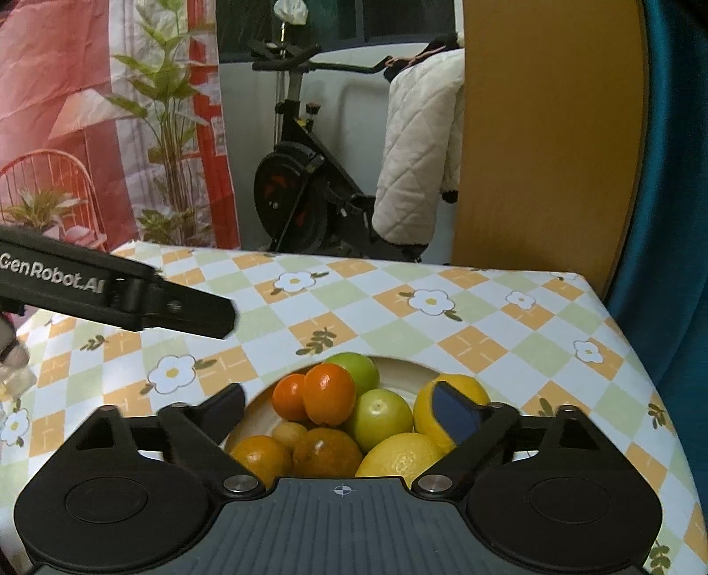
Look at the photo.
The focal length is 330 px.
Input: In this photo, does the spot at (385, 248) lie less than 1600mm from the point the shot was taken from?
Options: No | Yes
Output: Yes
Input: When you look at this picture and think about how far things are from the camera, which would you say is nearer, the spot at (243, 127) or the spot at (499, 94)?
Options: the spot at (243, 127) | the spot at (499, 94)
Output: the spot at (499, 94)
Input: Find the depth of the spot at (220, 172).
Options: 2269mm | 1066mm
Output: 1066mm
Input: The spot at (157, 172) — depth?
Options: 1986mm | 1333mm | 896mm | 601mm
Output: 896mm
